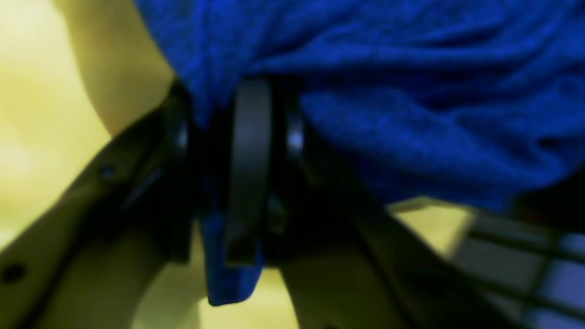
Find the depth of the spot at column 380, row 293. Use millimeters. 67mm
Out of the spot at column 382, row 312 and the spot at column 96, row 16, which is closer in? the spot at column 382, row 312
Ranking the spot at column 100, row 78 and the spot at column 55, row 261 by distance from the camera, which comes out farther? the spot at column 100, row 78
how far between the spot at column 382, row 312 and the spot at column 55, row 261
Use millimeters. 46mm
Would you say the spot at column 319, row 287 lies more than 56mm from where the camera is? yes
